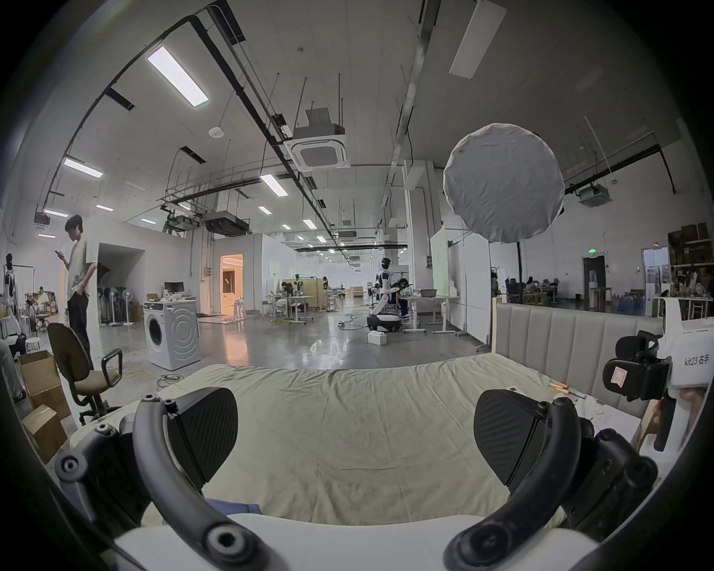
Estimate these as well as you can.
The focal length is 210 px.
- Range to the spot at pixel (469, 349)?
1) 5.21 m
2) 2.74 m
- 2
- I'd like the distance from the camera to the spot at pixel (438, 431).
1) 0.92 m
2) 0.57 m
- 2
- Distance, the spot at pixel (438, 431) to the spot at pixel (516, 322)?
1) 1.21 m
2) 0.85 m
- 2
